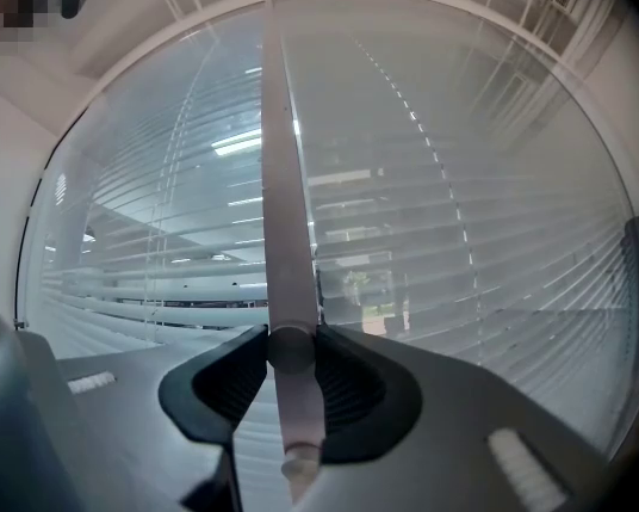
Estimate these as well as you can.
depth at point (285, 358)	10 cm
camera depth of point (259, 351)	10 cm
lens-to-point (308, 257) distance	11 cm
viewer distance to point (303, 242)	11 cm
point (303, 374) depth from viewpoint	10 cm
